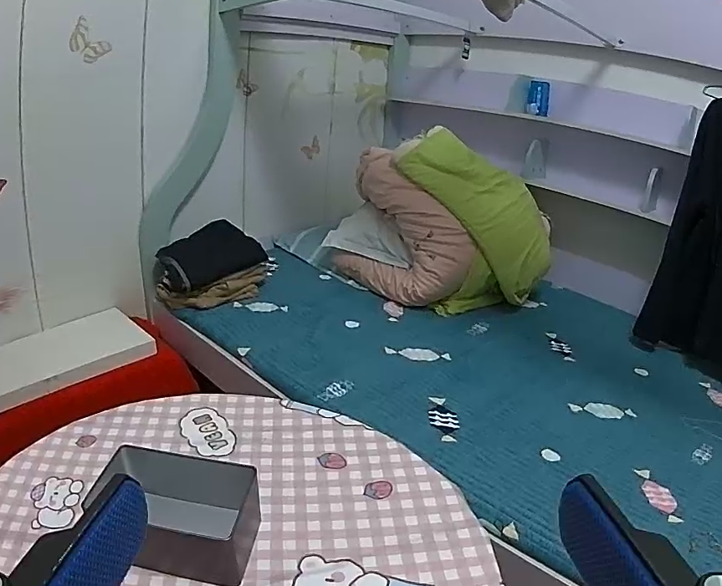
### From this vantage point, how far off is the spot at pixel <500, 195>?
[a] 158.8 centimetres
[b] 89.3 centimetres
[a] 158.8 centimetres

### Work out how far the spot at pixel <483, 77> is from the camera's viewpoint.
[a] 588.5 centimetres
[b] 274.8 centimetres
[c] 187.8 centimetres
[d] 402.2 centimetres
[c] 187.8 centimetres

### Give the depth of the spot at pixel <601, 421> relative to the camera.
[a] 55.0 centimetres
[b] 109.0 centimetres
[b] 109.0 centimetres

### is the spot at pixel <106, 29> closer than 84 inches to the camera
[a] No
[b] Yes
[b] Yes

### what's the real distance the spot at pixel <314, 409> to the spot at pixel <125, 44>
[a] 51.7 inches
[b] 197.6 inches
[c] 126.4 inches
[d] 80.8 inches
[a] 51.7 inches

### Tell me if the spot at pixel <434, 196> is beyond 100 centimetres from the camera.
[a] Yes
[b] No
[a] Yes

